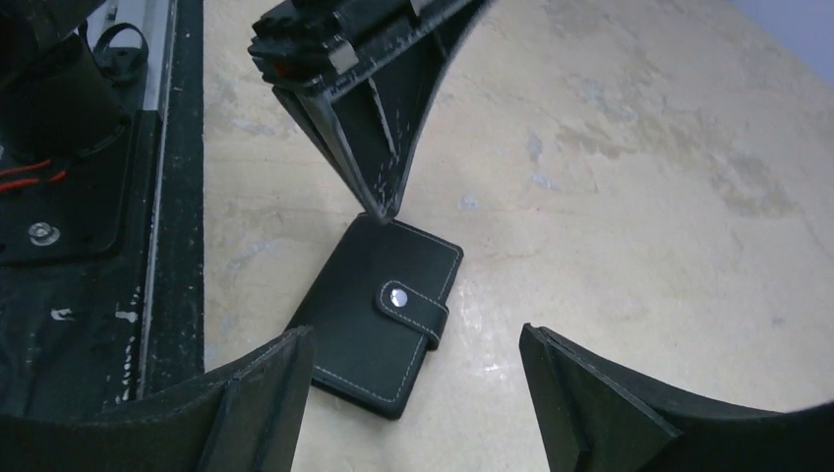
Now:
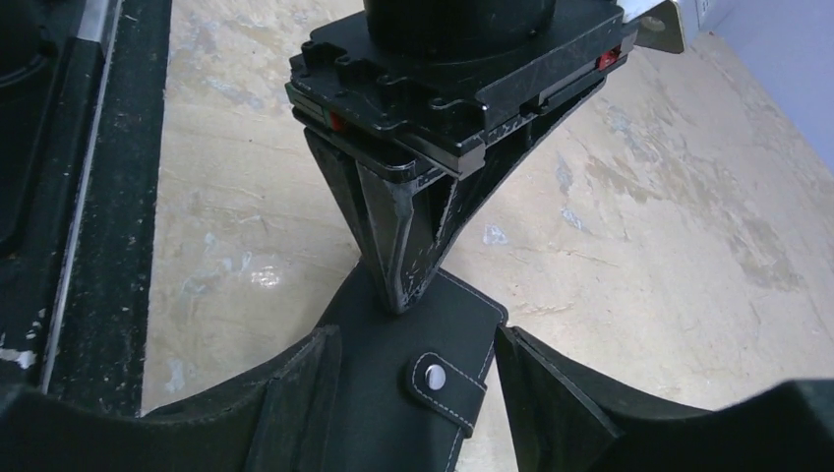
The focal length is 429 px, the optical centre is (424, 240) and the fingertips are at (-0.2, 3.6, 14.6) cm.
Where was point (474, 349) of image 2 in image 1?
[434, 280]
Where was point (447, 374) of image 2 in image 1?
[409, 296]
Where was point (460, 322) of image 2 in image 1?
[422, 260]
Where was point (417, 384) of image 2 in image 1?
[384, 303]
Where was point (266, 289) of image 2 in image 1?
[283, 261]
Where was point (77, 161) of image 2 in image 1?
[150, 194]
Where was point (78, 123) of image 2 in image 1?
[148, 167]
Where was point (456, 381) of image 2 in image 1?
[418, 301]
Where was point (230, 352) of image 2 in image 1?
[261, 305]
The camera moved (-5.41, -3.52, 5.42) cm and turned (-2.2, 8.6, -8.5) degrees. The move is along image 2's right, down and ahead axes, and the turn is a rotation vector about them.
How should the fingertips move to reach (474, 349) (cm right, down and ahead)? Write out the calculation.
Match in image 1: (434, 280)
Lens distortion: small
Without the rotation = (434, 280) rotated by (2.2, -8.6, 8.5) degrees = (365, 260)
Disparity in x = 365 - 474 = -109 px
Pixels from centre = 365 - 424 = -59 px
Depth = (focal length × move right - pixels from centre × move ahead) / disparity = (429 × (-5.41) - (-59) × 5.42) / (-109) = (-2320.89 - (-319.78)) / (-109) = -2001.11 / (-109) = 18.4 cm
Right of the camera = (x - centre x) × depth / focal length = (474 - 424) × 18.4 / 429 = 2.1 cm
Down from the camera = (y - centre y) × depth / focal length = (349 - 240) × 18.4 / 429 = 4.7 cm
Offset = (right, down, depth) - fingertips = (2.1, 4.7, 18.4) - (-0.2, 3.6, 14.6) = (2.3, 1.1, 3.8) cm
Between the fingers? no
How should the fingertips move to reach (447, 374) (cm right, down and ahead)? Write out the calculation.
Match in image 1: (409, 296)
Lens distortion: small
Without the rotation = (409, 296) rotated by (2.2, -8.6, 8.5) degrees = (337, 273)
Disparity in x = 337 - 447 = -110 px
Pixels from centre = 337 - 424 = -87 px
Depth = (focal length × move right - pixels from centre × move ahead) / disparity = (429 × (-5.41) - (-87) × 5.42) / (-110) = (-2320.89 - (-471.54)) / (-110) = -1849.35 / (-110) = 16.8 cm
Right of the camera = (x - centre x) × depth / focal length = (447 - 424) × 16.8 / 429 = 0.9 cm
Down from the camera = (y - centre y) × depth / focal length = (374 - 240) × 16.8 / 429 = 5.2 cm
Offset = (right, down, depth) - fingertips = (0.9, 5.2, 16.8) - (-0.2, 3.6, 14.6) = (1.1, 1.6, 2.2) cm
Between the fingers? no
